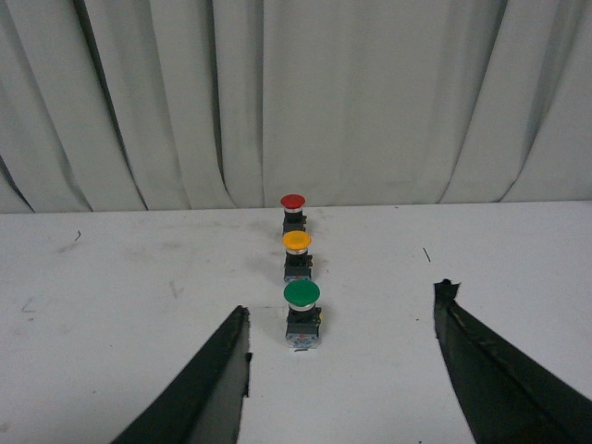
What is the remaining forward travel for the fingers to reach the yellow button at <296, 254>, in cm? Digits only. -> 31.5
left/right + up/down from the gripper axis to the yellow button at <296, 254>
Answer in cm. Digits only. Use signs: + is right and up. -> (-0.9, -19.8)
